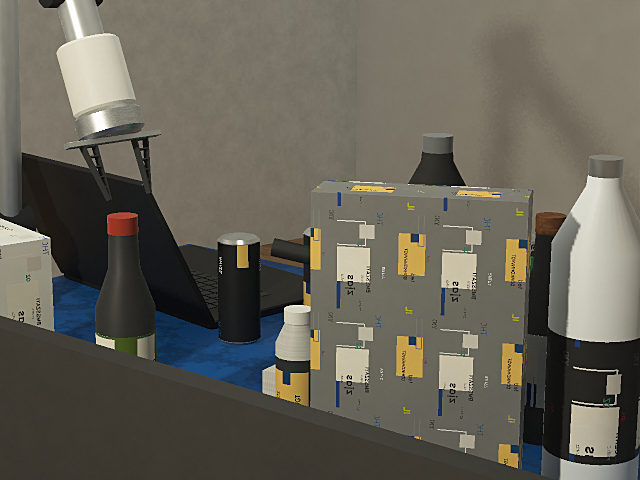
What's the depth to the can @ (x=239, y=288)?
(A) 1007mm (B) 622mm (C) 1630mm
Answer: (C)
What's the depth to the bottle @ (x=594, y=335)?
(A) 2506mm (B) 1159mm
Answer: (B)
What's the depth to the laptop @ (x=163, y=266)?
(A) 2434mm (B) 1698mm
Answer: (B)
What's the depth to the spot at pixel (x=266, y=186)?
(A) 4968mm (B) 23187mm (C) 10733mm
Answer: (A)
